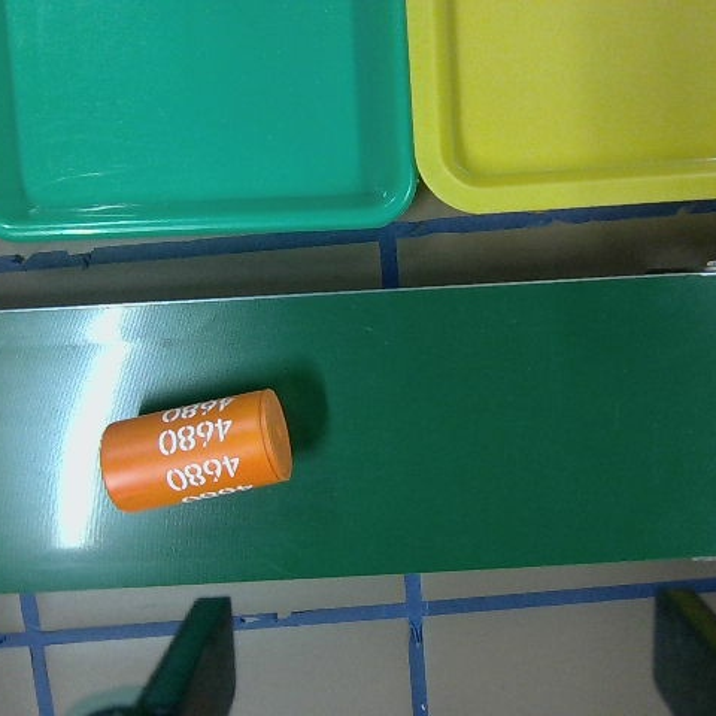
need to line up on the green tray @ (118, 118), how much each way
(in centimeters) left by 16.9 and up by 17.4
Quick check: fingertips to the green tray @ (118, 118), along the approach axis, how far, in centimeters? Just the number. 25.6
